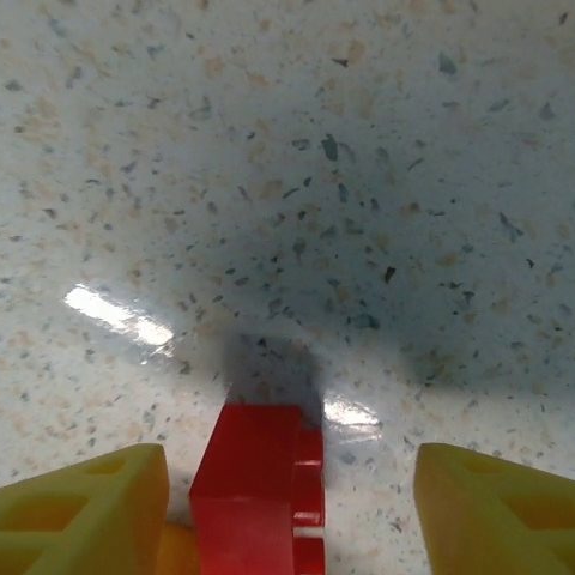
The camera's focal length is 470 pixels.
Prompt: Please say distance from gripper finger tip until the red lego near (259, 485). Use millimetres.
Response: 8mm.

